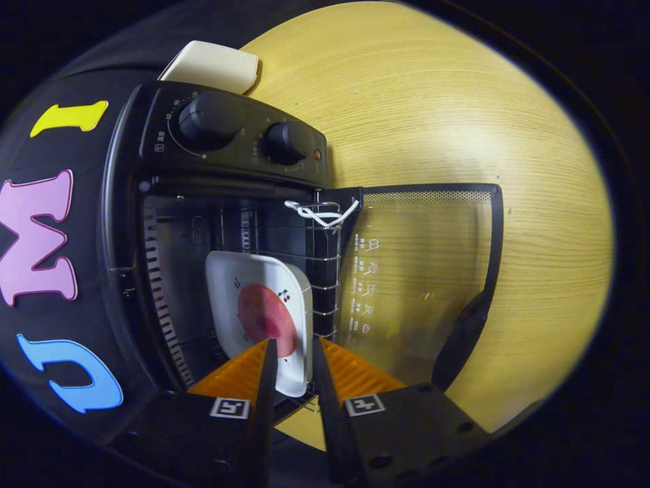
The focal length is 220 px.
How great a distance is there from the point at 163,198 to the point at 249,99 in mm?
93

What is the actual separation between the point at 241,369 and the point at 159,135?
14.5 cm

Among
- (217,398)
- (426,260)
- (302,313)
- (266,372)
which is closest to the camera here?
(217,398)

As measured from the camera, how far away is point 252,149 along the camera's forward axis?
0.120m

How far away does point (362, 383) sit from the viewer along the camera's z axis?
86mm

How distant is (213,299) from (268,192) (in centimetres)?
15.8

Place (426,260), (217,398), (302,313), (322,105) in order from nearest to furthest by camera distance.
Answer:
(217,398) → (302,313) → (426,260) → (322,105)

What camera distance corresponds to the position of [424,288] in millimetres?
176

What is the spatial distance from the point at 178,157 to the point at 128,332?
0.105m

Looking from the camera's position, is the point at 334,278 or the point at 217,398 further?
the point at 334,278

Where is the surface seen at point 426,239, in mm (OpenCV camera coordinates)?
(86, -5, 174)

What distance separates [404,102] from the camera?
164 mm

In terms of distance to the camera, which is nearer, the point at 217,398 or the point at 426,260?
the point at 217,398

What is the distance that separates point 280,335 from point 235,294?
0.221 feet

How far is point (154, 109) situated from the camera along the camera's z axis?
65 millimetres

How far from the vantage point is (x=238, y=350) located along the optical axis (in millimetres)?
211

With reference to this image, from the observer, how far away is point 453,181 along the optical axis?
15.9cm

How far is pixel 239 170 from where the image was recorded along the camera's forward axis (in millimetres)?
114

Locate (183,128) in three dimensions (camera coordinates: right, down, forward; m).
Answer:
(-0.066, -0.067, 0.078)

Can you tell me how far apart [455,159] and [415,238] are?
0.090 meters

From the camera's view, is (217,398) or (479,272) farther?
(479,272)

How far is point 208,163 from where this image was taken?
0.097 meters

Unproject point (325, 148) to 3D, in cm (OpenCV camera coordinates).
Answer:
(0.3, -10.0, 18.5)
